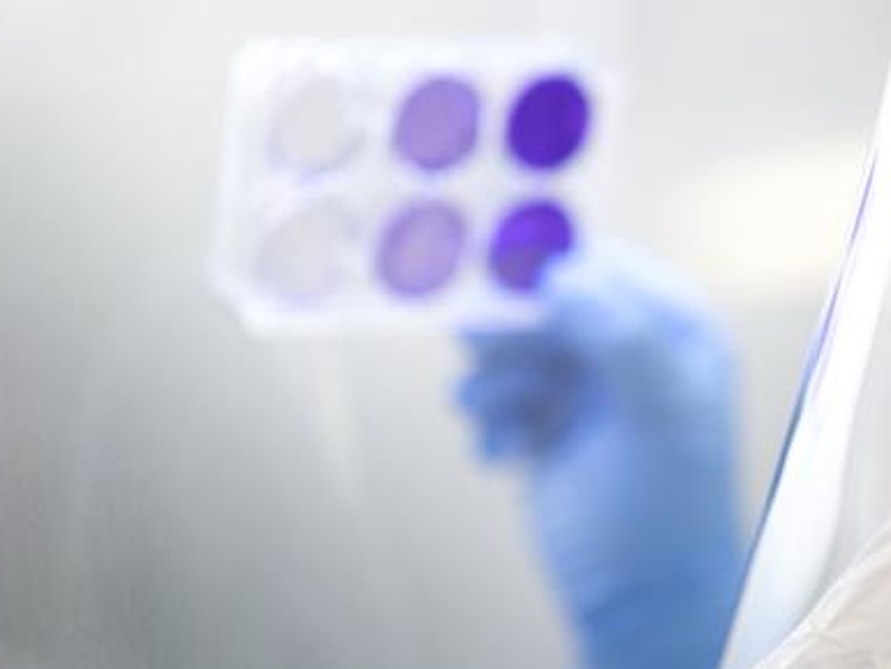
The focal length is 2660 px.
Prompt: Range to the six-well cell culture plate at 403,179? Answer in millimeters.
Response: ~867 mm.

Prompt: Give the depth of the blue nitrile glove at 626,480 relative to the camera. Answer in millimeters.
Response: ~976 mm.

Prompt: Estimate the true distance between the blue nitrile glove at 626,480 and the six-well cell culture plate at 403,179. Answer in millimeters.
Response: ~164 mm.

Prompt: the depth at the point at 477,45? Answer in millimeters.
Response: ~879 mm.

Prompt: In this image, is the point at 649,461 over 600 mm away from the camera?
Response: Yes.

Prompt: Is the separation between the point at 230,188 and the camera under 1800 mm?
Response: Yes.

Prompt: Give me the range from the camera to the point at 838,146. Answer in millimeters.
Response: ~936 mm.

